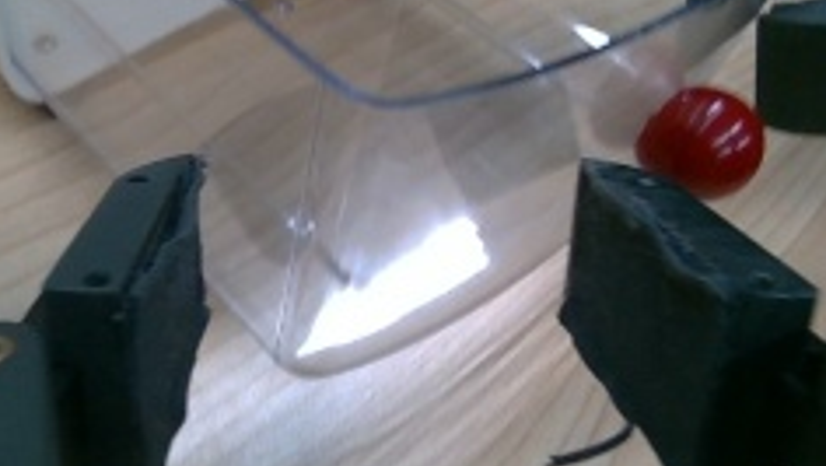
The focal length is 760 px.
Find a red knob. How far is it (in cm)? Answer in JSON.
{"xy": [705, 138], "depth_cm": 9.6}
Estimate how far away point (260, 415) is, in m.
0.14
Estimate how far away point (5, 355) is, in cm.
6.6
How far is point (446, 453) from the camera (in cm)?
13.6
